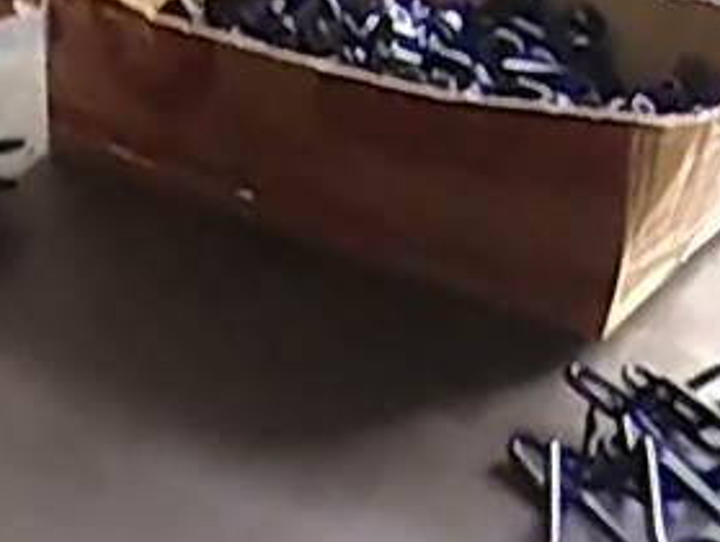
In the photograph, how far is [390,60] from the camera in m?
0.922

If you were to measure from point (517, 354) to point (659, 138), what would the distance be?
0.147 m

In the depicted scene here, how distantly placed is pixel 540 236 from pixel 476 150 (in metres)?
0.058

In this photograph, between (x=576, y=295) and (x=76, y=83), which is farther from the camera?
(x=76, y=83)

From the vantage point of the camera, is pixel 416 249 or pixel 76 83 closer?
pixel 416 249

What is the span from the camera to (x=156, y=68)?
863mm

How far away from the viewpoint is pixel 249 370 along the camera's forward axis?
82.6 centimetres

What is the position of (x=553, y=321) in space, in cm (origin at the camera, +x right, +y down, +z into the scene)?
(10.7, 2.8, 80.9)

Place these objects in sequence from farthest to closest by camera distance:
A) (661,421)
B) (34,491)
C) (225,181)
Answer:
(225,181) > (661,421) > (34,491)

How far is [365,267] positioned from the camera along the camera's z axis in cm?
82.8

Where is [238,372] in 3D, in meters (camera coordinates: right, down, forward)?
(-0.069, 0.058, 0.826)

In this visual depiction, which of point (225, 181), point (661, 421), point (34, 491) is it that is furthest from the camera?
point (225, 181)

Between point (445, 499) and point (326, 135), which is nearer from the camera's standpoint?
point (445, 499)

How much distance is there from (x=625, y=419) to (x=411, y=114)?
7.75 inches

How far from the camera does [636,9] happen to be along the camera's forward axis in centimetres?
103.8

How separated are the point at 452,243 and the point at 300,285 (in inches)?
3.57

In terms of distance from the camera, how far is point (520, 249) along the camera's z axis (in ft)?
2.607

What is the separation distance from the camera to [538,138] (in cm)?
75.4

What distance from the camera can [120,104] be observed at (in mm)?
903

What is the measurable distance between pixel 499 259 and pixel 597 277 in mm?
54

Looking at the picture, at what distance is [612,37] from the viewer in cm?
107.2

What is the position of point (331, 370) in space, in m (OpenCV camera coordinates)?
(-0.016, 0.056, 0.824)

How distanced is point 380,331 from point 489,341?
6.2 cm
